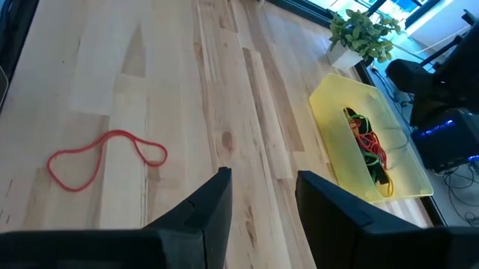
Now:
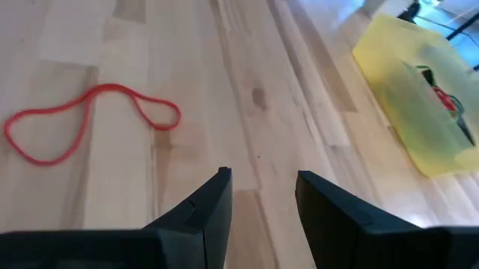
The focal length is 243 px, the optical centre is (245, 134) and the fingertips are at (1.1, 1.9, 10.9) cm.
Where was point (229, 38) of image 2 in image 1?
[208, 88]
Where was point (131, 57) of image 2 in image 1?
[133, 108]
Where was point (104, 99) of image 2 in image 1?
[113, 142]
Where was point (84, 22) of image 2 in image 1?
[100, 78]
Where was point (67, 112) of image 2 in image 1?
[88, 152]
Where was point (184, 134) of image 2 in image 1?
[169, 169]
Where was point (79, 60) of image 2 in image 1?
[96, 109]
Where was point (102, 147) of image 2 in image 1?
[111, 178]
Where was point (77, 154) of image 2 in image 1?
[94, 183]
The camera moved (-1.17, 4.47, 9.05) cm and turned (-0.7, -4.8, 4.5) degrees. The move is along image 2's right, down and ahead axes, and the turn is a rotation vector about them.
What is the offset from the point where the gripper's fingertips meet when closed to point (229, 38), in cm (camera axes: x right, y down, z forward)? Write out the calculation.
In image 1: (208, 88)
Lens distortion: small
Without the rotation = (208, 88) rotated by (0.7, 4.8, -4.5) degrees = (225, 88)
Parallax in y = 88 − 38 = 50 px
Pixels from centre = 88 − 134 = -46 px
Depth = (focal length × move down − pixels from centre × move ahead) ÷ parallax = (243 × 4.47 − (-46) × 9.05) ÷ 50 = (1086.21 − (-416.3)) ÷ 50 = 1502.51 ÷ 50 = 30.1 cm
Right of the camera ≈ -2.0 cm
Down from the camera ≈ -12.1 cm
Offset = (right, down, depth) − fingertips = (-2.0, -12.1, 30.1) − (1.1, 1.9, 10.9) = (-3.1, -14.0, 19.2) cm
Is that point where the fingertips would close? no
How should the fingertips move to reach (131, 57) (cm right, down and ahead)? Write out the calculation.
In image 1: (133, 108)
Lens distortion: small
Without the rotation = (133, 108) rotated by (0.7, 4.8, -4.5) degrees = (155, 114)
Parallax in y = 114 − 57 = 57 px
Pixels from centre = 114 − 134 = -20 px
Depth = (focal length × move down − pixels from centre × move ahead) ÷ parallax = (243 × 4.47 − (-20) × 9.05) ÷ 57 = (1086.21 − (-181)) ÷ 57 = 1267.21 ÷ 57 = 22.2 cm
Right of the camera ≈ -10.6 cm
Down from the camera ≈ -7.2 cm
Offset = (right, down, depth) − fingertips = (-10.6, -7.2, 22.2) − (1.1, 1.9, 10.9) = (-11.7, -9.1, 11.3) cm
Is that point where the fingertips would close? no
